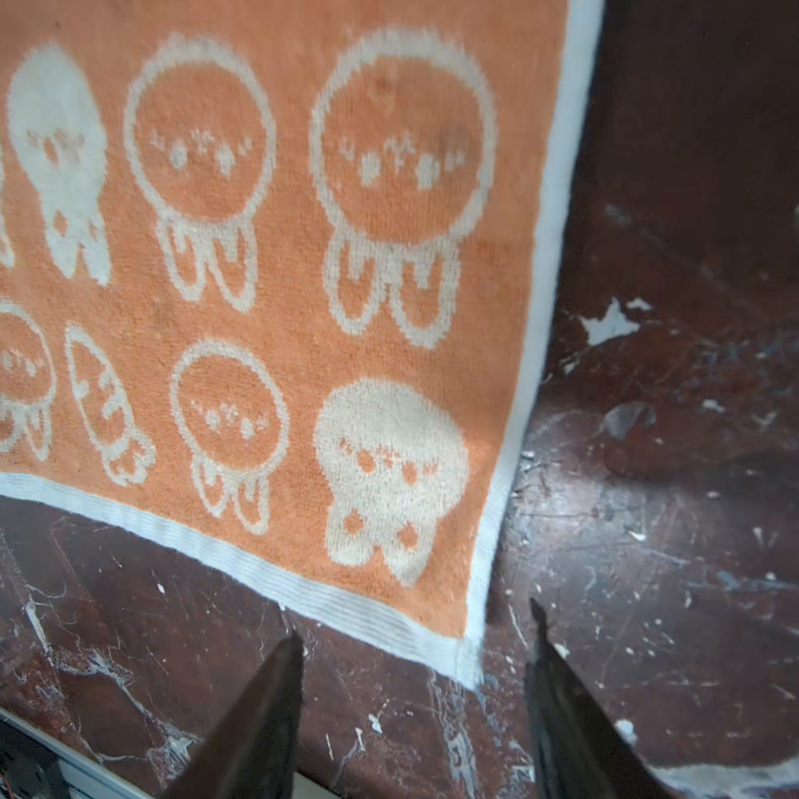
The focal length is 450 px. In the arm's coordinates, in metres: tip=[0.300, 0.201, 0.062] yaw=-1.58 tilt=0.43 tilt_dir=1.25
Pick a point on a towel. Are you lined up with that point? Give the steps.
Towel: pixel (235, 209)
Where the gripper would land: (466, 528)
Offset right in the image ≈ -0.070 m
Offset up in the image ≈ 0.085 m
Image right, in the arm's axes = (cos(yaw), sin(yaw)) = (cos(-1.58), sin(-1.58)) = (-0.009, -1.000)
Image up, in the arm's axes = (-sin(yaw), cos(yaw)) = (1.000, -0.009)
Move = offset right × image right + offset up × image up = -0.070 × (-0.009, -1.000) + 0.085 × (1.000, -0.009) = (0.086, 0.069) m
New position = tip + move = (0.300, 0.201) + (0.086, 0.069) = (0.386, 0.270) m
Length of the move = √(0.086² + 0.069²) = 0.110 m
Lined up (within 0.02 m)? 0.110 ≥ 0.02, so no
